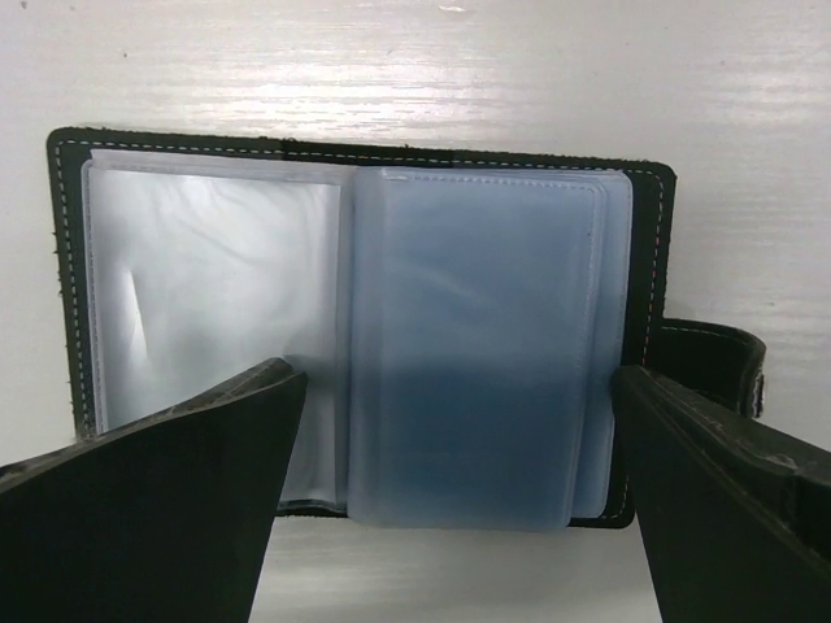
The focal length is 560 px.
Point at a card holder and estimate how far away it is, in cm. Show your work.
Pixel: (227, 234)
Edge pixels: (66, 316), (647, 351)
Span in pixels = √((647 - 66)² + (351 - 316)²) = 582 px
True span ≈ 15.7 cm
Depth = focal length · true span / span in pixels = 560 · 15.7 / 582 = 15.1 cm
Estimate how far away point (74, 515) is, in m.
0.063
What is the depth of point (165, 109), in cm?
14.2
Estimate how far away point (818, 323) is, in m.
0.155
